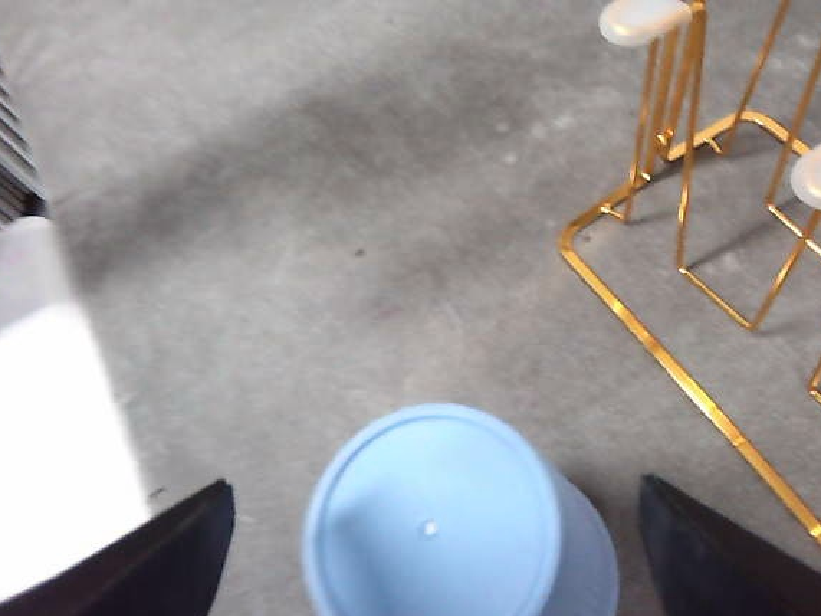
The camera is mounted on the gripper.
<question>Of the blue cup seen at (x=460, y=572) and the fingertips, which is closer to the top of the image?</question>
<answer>the fingertips</answer>
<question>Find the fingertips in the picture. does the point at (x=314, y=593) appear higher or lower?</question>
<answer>lower</answer>
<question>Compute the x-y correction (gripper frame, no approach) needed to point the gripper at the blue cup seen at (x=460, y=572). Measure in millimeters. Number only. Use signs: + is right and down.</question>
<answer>(4, 23)</answer>
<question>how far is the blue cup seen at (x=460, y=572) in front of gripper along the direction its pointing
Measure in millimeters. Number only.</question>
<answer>7</answer>
